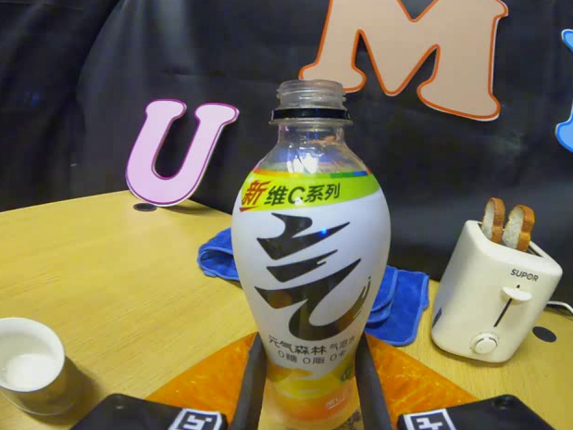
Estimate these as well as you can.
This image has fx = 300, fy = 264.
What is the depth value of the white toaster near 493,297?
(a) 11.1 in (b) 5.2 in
(a)
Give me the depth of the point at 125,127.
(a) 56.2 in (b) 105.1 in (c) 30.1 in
(c)
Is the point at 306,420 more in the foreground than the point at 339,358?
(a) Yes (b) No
(b)
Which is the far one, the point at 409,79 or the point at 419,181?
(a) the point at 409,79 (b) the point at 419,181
(b)
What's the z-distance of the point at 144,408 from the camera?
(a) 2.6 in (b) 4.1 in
(a)
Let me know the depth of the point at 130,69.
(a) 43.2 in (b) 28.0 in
(b)
